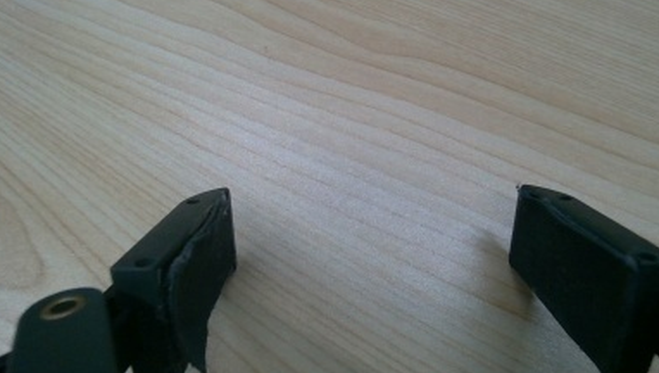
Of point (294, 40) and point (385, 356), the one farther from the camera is point (294, 40).
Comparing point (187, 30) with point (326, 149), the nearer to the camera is point (326, 149).
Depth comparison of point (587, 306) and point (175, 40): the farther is point (175, 40).
